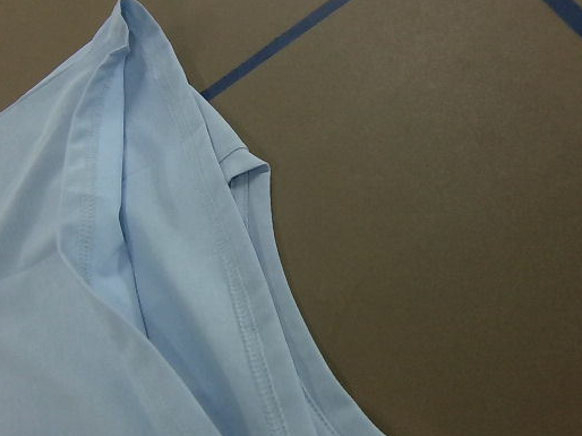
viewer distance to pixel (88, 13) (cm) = 43.4
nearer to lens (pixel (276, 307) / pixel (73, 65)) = pixel (276, 307)
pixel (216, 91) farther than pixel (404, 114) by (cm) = 6.4
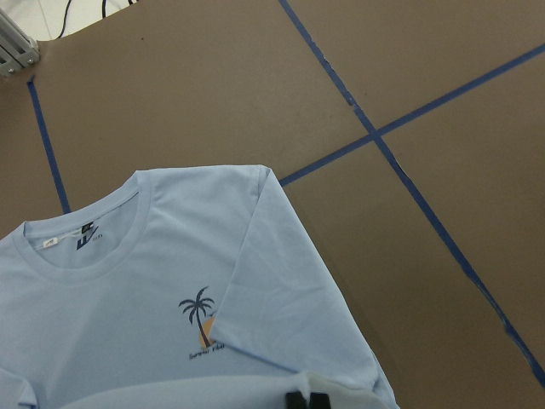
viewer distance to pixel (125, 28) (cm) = 61.9
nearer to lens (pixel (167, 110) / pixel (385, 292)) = pixel (385, 292)
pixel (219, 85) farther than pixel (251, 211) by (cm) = 7.9
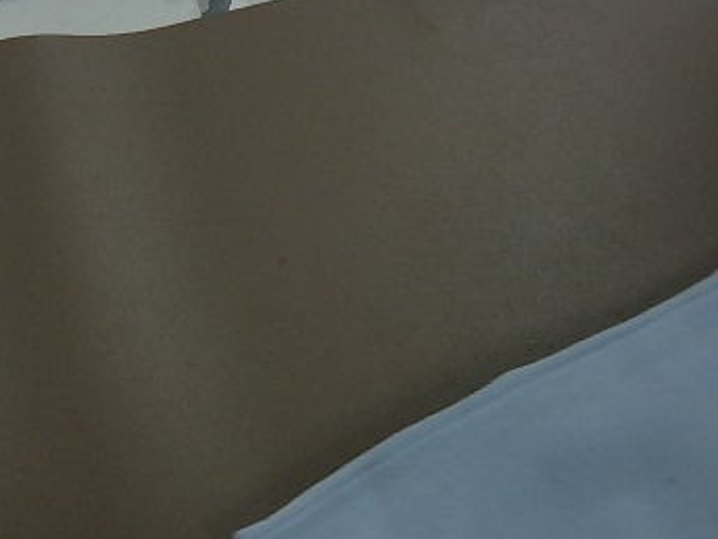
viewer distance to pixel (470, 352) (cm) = 29.4
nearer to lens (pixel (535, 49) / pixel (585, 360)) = pixel (585, 360)
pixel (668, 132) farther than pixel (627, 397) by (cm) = 5.3
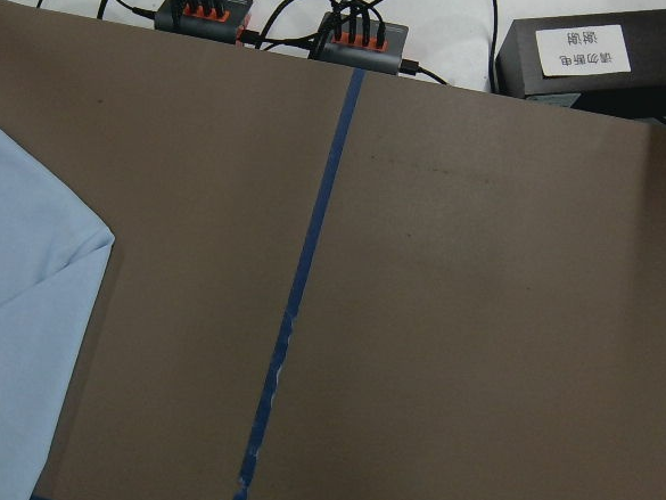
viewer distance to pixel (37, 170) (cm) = 44.8
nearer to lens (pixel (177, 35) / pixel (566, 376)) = pixel (566, 376)
